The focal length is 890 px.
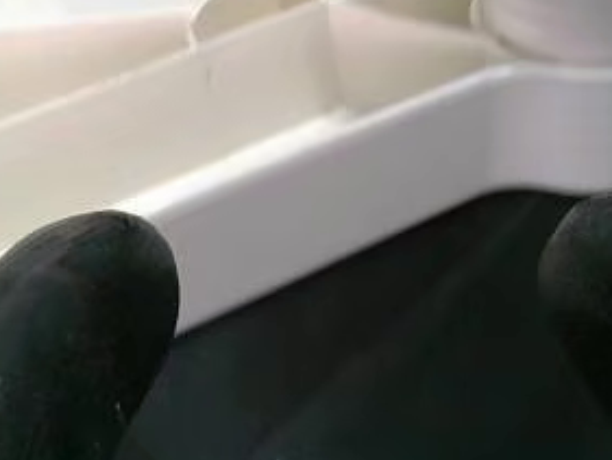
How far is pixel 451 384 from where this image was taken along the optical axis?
185 millimetres

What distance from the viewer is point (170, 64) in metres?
0.204

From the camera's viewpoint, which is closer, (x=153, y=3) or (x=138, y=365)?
(x=138, y=365)

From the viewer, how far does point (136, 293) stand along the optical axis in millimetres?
88

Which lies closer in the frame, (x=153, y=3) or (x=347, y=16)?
(x=347, y=16)

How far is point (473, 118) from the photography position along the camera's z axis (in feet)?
0.661

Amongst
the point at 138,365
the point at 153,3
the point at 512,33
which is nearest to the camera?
the point at 138,365

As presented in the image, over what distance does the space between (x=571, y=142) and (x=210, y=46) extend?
8.6 centimetres

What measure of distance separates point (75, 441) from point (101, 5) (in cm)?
23.9

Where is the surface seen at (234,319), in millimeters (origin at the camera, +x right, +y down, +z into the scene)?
(-17, 20, 205)

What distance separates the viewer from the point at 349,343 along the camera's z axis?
0.644 ft

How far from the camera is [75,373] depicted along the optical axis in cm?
7.1

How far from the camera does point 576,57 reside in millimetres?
194

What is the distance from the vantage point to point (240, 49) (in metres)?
0.209

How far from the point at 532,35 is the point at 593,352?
11.8 cm

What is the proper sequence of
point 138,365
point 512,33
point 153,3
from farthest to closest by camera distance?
point 153,3 → point 512,33 → point 138,365

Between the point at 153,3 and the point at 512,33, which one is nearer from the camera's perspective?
the point at 512,33

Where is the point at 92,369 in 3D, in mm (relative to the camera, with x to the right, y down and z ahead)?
(-18, 12, 75)

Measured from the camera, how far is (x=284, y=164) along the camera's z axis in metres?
0.184

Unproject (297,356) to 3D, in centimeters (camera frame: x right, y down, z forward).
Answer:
(-0.2, 2.7, 19.5)

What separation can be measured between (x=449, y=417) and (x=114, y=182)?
9.2 centimetres

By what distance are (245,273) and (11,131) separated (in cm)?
6.1

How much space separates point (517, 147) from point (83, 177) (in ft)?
0.333
